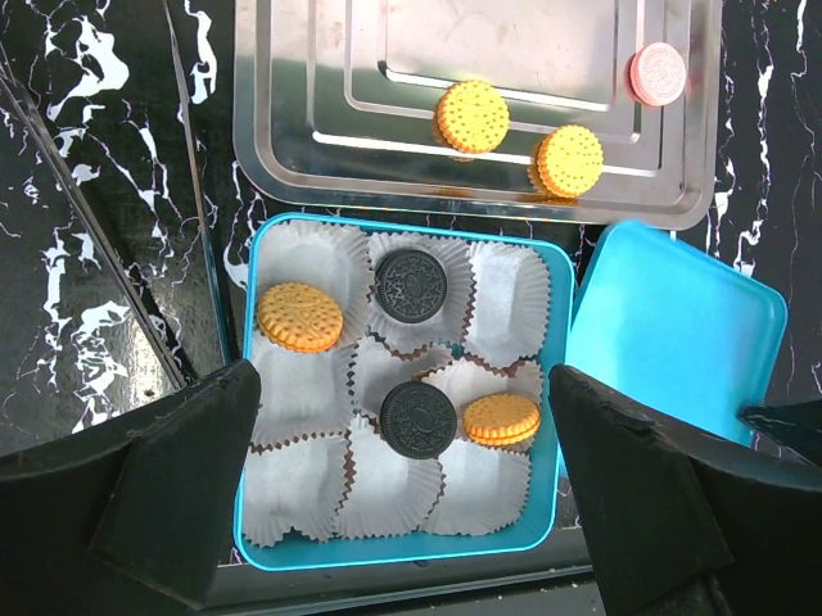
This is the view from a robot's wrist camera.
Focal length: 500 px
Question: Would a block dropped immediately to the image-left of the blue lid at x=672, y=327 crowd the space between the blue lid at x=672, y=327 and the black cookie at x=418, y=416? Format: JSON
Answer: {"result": "yes"}

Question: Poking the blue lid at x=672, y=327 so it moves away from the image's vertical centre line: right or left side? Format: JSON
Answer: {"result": "left"}

